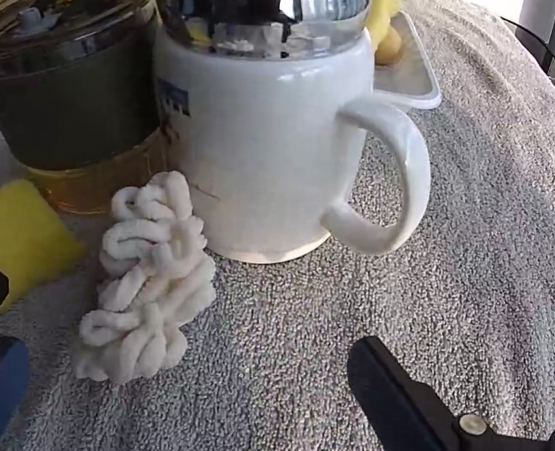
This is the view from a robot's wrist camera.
Please report the distance between the lens and the point at [140, 40]. I need it in mm. Answer in a sentence.
Answer: The point at [140, 40] is at a depth of 138 mm.
Please report the distance between the lens and the point at [370, 317]. I need it in mm. Answer in a sentence.
Answer: The point at [370, 317] is at a depth of 165 mm.
Please report the distance between the lens and the point at [162, 262]. I need it in mm. Answer in a sentence.
Answer: The point at [162, 262] is at a depth of 119 mm.
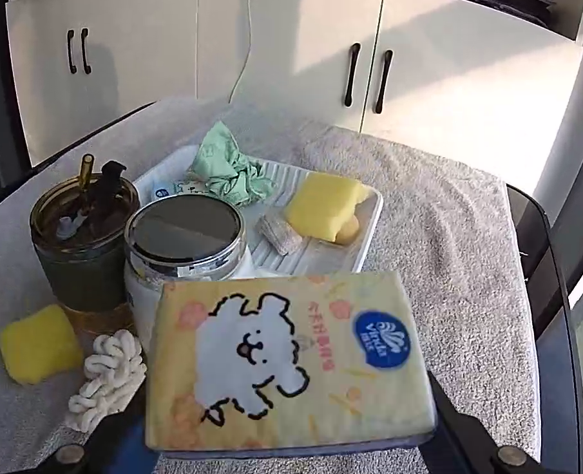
Please report the distance between the lens and the point at [386, 123]. I need it in mm. Answer in a sentence.
Answer: The point at [386, 123] is at a depth of 745 mm.
Please report the distance between the lens and the point at [345, 283]. I need it in mm. Answer in a sentence.
Answer: The point at [345, 283] is at a depth of 115 mm.
Please report the distance between the lens and the point at [373, 280]. I need it in mm. Answer in a sentence.
Answer: The point at [373, 280] is at a depth of 115 mm.
